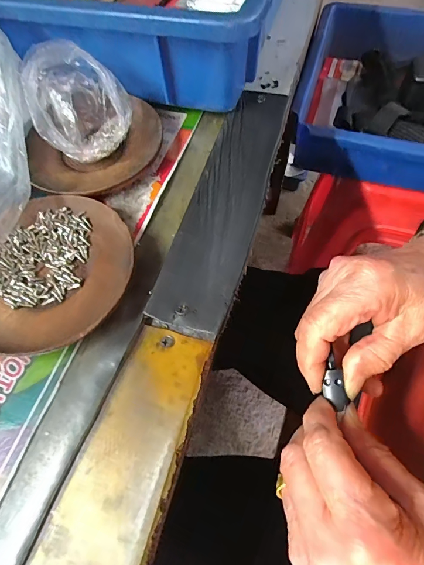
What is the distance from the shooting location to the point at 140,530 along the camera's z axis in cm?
15.9

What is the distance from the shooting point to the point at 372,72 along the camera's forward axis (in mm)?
506

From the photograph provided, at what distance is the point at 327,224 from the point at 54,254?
48.1 cm

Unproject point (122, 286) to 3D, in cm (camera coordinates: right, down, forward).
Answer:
(-5.5, 0.3, 20.5)

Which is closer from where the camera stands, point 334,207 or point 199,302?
point 199,302

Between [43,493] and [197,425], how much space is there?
2.116 feet

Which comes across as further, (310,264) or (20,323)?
(310,264)

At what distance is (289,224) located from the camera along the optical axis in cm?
104.5

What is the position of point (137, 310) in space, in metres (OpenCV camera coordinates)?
(-0.048, 0.018, 0.214)

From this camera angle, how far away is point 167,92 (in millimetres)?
273

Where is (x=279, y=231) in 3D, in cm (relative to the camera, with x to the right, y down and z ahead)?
(21.4, -16.2, 105.8)

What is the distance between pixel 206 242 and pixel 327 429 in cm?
13.3

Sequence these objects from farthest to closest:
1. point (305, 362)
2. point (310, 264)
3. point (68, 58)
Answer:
point (310, 264), point (68, 58), point (305, 362)

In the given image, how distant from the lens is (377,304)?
175mm

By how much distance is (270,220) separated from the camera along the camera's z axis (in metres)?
1.059

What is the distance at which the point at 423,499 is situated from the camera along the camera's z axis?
15.6 cm

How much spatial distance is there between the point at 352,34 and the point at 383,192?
0.273 m

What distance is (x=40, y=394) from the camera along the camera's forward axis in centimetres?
19.2

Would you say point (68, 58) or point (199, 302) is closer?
point (199, 302)

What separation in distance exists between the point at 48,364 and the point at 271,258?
81.1 cm

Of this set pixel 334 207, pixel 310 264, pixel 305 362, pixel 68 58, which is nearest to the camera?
pixel 305 362

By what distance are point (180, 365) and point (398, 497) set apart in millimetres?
125

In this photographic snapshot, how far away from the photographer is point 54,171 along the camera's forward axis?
264mm
